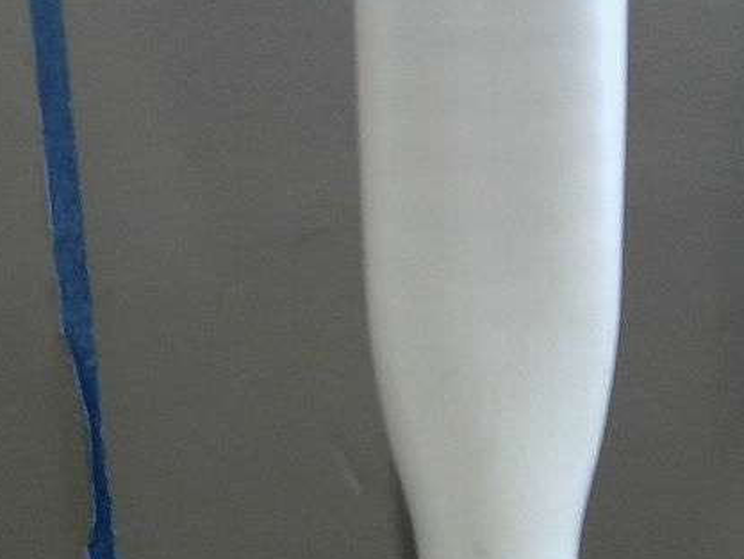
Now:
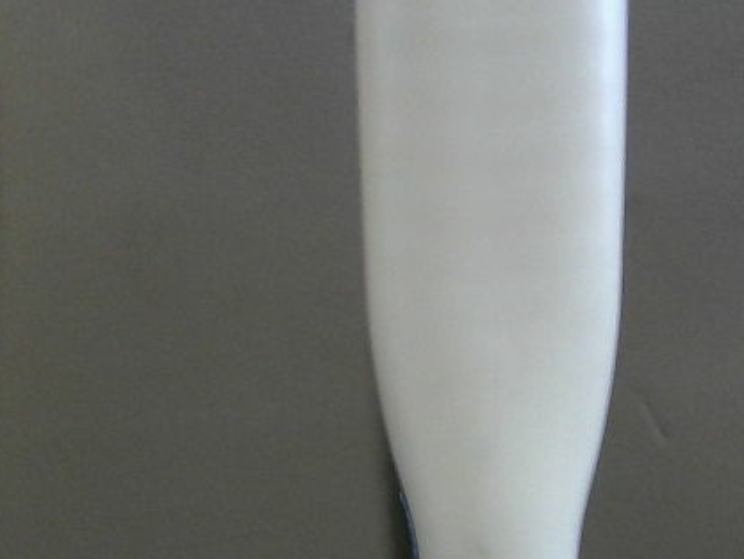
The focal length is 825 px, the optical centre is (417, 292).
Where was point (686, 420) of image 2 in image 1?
[339, 476]
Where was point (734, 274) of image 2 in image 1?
hidden
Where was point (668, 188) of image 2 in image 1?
[309, 225]
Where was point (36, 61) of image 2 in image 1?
out of view
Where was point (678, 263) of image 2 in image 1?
[324, 305]
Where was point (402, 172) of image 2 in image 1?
moved
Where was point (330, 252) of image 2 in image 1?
out of view
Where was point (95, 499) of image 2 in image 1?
out of view
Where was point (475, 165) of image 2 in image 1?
moved
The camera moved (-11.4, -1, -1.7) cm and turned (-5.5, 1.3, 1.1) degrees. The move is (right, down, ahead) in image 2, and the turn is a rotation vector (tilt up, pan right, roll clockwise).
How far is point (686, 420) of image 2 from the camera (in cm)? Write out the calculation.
In image 1: (339, 476)
Lens distortion: small
Corrected for the turn = (339, 476) rotated by (5.5, -1.3, -1.1) degrees = (324, 396)
Disparity in x = 324 − 686 = -362 px
Pixels from centre = 324 − 417 = -93 px
Depth = (focal length × move right − pixels from centre × move ahead) ÷ disparity = (825 × (-11.4) − (-93) × (-1.7)) ÷ (-362) = (-9405 − 158.1) ÷ (-362) = -9563.1 ÷ (-362) = 26.4 cm
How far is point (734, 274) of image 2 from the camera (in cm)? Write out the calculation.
In image 1: hidden, so can't triangulate
Estimated depth ≈ 25.6 cm
